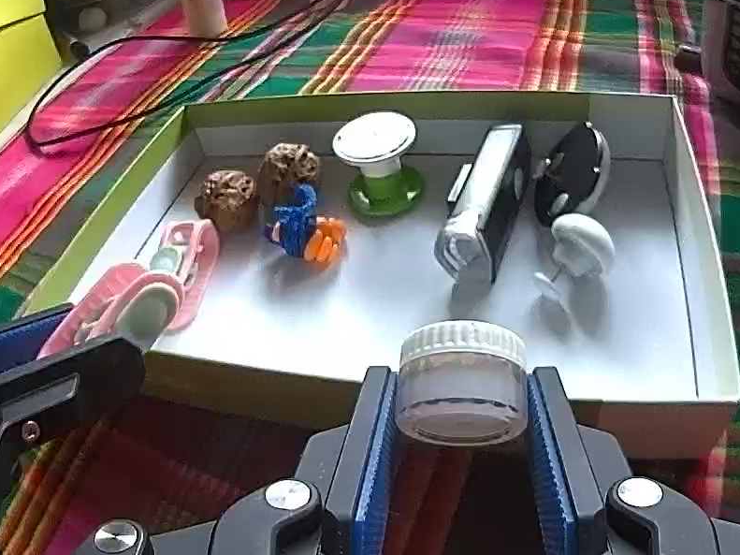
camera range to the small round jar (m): 0.108
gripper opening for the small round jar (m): 0.025
